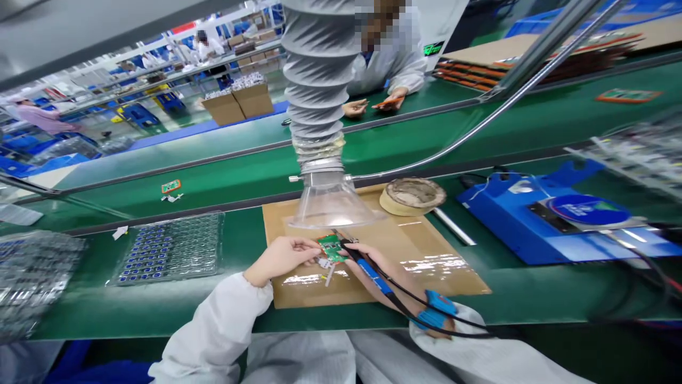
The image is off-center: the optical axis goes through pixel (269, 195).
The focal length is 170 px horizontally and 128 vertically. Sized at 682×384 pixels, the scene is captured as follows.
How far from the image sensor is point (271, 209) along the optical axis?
49.2cm

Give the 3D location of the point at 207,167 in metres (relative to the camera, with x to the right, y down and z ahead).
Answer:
(-0.296, -0.175, 0.803)

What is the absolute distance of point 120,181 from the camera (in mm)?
947

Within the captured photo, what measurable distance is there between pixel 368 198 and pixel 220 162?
0.63 m

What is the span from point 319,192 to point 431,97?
2.965 feet

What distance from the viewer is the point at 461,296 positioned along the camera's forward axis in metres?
0.29

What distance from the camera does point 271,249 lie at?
32.2cm

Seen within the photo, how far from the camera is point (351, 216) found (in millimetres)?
297

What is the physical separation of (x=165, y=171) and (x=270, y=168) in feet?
1.79

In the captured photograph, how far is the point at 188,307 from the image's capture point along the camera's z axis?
387 mm

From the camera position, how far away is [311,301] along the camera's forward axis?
325 mm

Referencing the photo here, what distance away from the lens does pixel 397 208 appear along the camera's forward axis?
1.189ft

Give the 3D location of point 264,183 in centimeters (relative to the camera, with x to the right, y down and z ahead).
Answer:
(-2.6, -6.9, 75.4)

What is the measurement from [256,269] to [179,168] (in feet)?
2.54

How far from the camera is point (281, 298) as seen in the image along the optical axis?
338 mm

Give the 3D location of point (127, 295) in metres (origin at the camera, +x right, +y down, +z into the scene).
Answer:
(-0.365, 0.338, 0.433)
